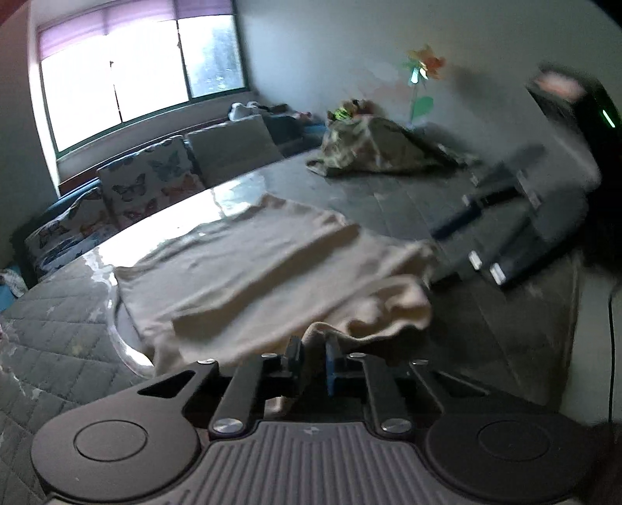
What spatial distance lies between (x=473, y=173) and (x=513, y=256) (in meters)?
0.450

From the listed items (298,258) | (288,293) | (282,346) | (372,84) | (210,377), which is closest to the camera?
(210,377)

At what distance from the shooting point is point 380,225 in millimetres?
357

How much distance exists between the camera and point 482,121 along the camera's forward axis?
4.267ft

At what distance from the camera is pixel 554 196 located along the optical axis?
13.7 cm

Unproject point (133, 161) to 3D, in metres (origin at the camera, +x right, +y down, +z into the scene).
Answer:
(-1.102, -0.685, 1.418)

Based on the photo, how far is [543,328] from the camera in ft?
0.600

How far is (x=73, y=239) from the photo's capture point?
1220 mm

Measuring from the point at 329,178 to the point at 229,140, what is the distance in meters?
1.569

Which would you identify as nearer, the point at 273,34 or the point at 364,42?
the point at 364,42

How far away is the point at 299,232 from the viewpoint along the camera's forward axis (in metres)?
0.371

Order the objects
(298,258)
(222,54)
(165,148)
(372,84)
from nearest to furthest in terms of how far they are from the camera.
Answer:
(298,258) → (165,148) → (372,84) → (222,54)

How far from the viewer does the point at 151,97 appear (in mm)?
2020

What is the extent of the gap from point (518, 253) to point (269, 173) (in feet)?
1.931

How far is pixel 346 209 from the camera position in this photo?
16.19 inches

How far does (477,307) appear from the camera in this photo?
219 millimetres

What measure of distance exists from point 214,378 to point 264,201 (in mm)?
407

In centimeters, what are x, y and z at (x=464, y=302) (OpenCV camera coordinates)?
(13.1, 2.5, 22.6)

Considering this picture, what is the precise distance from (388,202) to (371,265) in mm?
197

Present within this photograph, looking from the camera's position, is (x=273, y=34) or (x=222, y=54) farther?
(x=222, y=54)

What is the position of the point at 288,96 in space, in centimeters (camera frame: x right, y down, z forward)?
(-23.8, -165.5, 234.6)

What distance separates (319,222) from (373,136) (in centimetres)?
29.0

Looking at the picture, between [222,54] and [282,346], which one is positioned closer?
[282,346]
